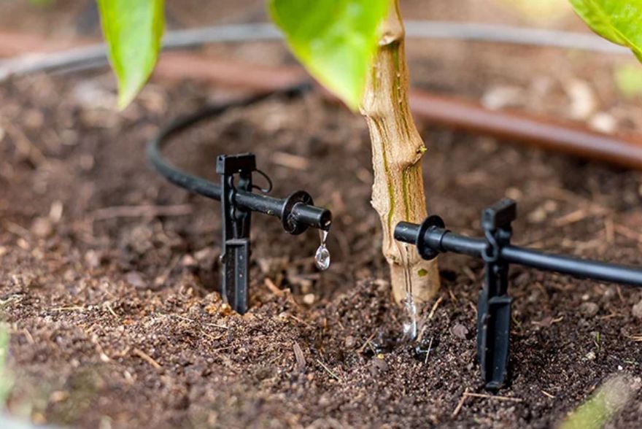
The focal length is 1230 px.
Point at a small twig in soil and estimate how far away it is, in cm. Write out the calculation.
Position in the image: (141, 211)
Opposite edges: (91, 214), (192, 209)
Size in the image = sqrt((192 - 91)^2 + (214 - 209)^2) = 101 px
True size: about 5.1 cm
Distance = focal length * true size / size in the image = 1230 * 5.1 / 101 = 62.1 cm
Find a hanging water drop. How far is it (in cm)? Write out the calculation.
Position in the image: (322, 252)
Opposite edges: (322, 230), (322, 270)
Size in the image = 270 - 230 = 40 px
True size: about 1.6 cm
Distance = focal length * true size / size in the image = 1230 * 1.6 / 40 = 49.2 cm
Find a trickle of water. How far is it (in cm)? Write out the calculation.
Position in the image: (408, 298)
Opposite edges: (405, 244), (411, 340)
Size in the image = sqrt((411 - 405)^2 + (340 - 244)^2) = 96 px
True size: about 3.8 cm
Distance = focal length * true size / size in the image = 1230 * 3.8 / 96 = 48.7 cm
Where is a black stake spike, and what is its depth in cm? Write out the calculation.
Position in the image: (494, 295)
Opposite edges: (492, 389), (499, 202)
Size in the image = sqrt((499 - 492)^2 + (389 - 202)^2) = 187 px
True size: about 6.6 cm
Distance = focal length * true size / size in the image = 1230 * 6.6 / 187 = 43.4 cm
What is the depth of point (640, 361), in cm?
46.2
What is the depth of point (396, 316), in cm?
49.5
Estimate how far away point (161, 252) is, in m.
0.569
